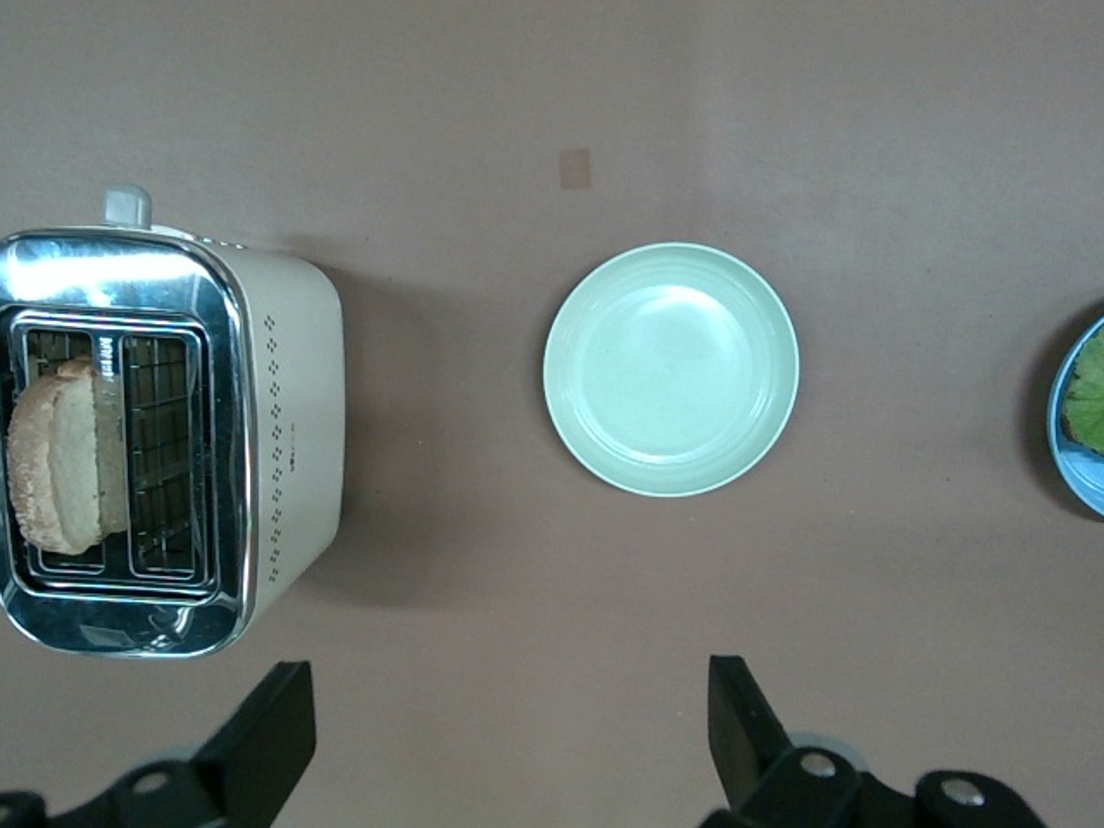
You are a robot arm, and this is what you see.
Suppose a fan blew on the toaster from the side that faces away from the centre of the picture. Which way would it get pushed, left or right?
right
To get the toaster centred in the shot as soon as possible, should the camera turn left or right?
left
